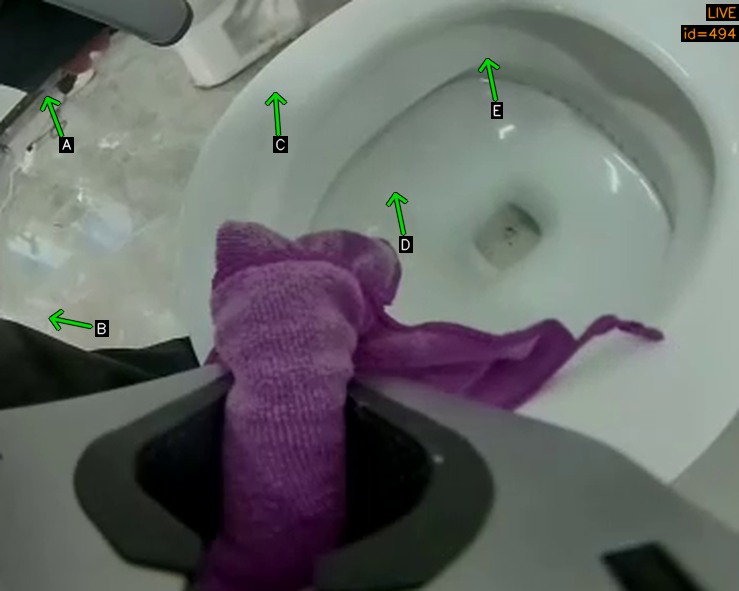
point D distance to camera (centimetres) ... 37
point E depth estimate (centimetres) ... 27
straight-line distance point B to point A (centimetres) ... 199
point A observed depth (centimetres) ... 112
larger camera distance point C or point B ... point B
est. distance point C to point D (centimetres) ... 22
